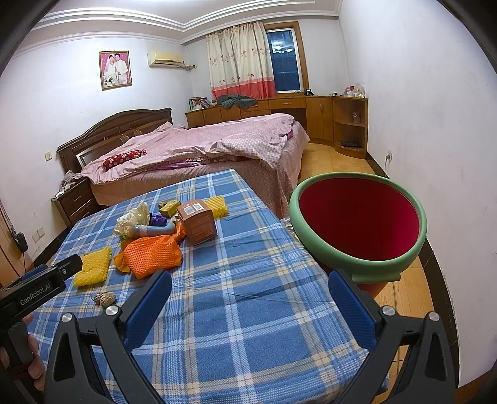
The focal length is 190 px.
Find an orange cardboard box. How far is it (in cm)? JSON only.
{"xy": [195, 215], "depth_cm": 26.0}
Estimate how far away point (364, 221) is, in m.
0.390
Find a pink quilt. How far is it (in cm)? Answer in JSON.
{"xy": [257, 138], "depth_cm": 93.2}
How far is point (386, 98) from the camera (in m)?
1.122
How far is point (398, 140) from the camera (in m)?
1.066
